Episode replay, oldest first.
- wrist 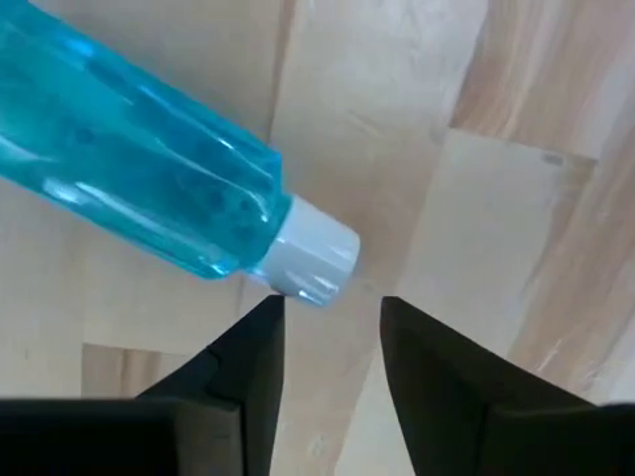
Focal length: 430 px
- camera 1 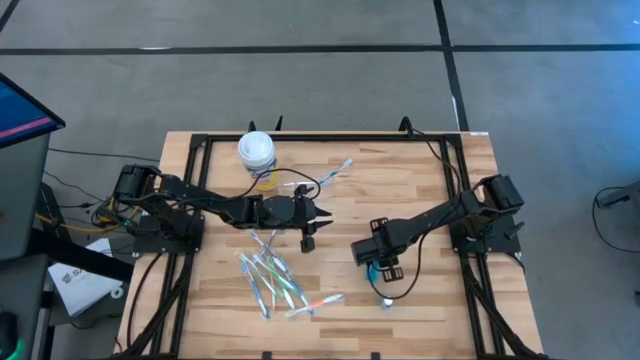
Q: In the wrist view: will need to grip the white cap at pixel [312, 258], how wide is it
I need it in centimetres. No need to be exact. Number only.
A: 2
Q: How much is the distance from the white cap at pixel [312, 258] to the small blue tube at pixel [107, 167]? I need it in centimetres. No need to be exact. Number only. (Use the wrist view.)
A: 5
